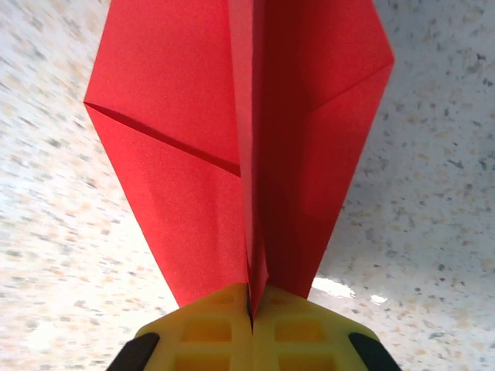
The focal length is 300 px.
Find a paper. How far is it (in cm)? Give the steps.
Position in the image: (230, 107)
Endpoints: (108, 155), (359, 155)
Size in the image = 359 - 108 = 251 px
Physical size ≈ 9.5 cm
Depth = focal length * physical size / size in the image = 300 * 9.5 / 251 = 11.4 cm
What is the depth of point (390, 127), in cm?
10.4
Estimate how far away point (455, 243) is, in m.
0.107
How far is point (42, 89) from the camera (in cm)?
12.8
